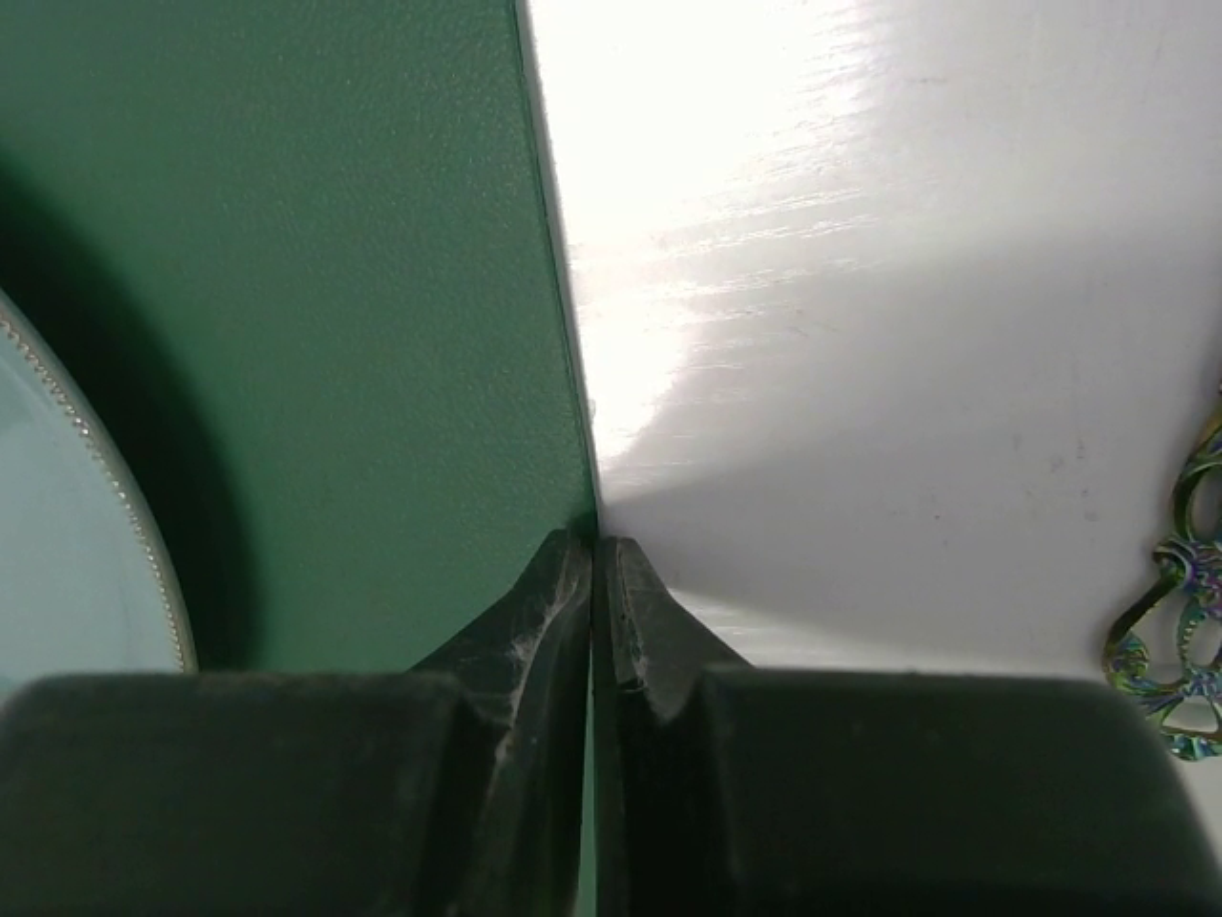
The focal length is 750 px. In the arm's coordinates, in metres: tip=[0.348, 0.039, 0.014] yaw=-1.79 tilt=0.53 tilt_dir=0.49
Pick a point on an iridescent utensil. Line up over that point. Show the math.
Iridescent utensil: at (1190, 553)
Spot straight below the gripper: (596, 541)
Error right in the image ~ 0.095 m
Error up in the image ~ 0.021 m
Image right, in the arm's axes = (cos(yaw), sin(yaw)) = (cos(-1.79), sin(-1.79)) = (-0.217, -0.976)
Image up, in the arm's axes = (-sin(yaw), cos(yaw)) = (0.976, -0.217)
Move = error right * image right + error up * image up = 0.095 * (-0.217, -0.976) + 0.021 * (0.976, -0.217) = (0.000, -0.097) m
Goal = tip + move = (0.348, 0.039) + (0.000, -0.097) = (0.348, -0.058) m
Length of the move = sqrt(0.000**2 + (-0.097)**2) = 0.097 m
Lined up before moving (within 0.02 m)? 0.097 >= 0.02, so no
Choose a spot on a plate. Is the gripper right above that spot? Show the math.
Plate: at (90, 602)
Spot straight below the gripper: (596, 541)
Error right in the image ~ -0.147 m
Error up in the image ~ -0.047 m
Image right, in the arm's axes = (cos(yaw), sin(yaw)) = (cos(-1.79), sin(-1.79)) = (-0.217, -0.976)
Image up, in the arm's axes = (-sin(yaw), cos(yaw)) = (0.976, -0.217)
Move = error right * image right + error up * image up = -0.147 * (-0.217, -0.976) + (-0.047) * (0.976, -0.217) = (-0.014, 0.154) m
Goal = tip + move = (0.348, 0.039) + (-0.014, 0.154) = (0.334, 0.193) m
Length of the move = sqrt((-0.014)**2 + 0.154**2) = 0.155 m
Lined up (within 0.02 m)? 0.155 >= 0.02, so no
